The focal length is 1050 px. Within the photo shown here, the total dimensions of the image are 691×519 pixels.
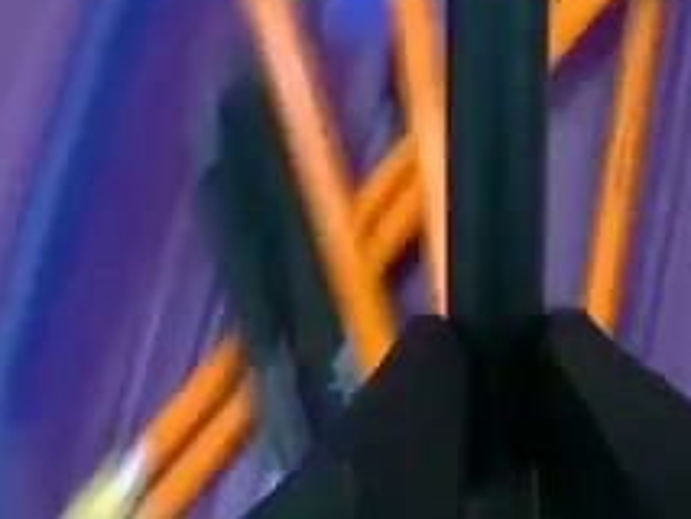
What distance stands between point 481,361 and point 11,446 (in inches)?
6.27

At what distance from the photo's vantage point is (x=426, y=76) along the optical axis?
216 millimetres

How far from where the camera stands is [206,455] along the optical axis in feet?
0.70

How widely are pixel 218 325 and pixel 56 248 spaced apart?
0.04 metres

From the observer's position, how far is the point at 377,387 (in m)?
0.09

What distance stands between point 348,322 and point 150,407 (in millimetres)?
53

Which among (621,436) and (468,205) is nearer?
(621,436)

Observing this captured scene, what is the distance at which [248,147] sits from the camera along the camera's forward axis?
204 millimetres

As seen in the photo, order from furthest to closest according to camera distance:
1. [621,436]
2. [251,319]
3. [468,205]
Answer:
[251,319] > [468,205] > [621,436]

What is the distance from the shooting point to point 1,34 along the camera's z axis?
253 millimetres

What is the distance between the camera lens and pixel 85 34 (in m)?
0.21

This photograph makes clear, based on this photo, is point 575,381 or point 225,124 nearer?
point 575,381

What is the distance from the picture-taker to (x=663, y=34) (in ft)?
0.71

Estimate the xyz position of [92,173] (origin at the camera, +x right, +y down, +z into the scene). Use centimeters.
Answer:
(-5.4, -1.9, 22.7)

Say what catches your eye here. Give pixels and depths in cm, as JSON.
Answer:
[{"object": "pencils", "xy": [283, 76], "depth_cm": 20.6}]

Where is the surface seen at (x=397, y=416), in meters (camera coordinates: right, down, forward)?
(0.004, 0.012, 0.081)

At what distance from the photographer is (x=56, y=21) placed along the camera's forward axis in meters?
0.25
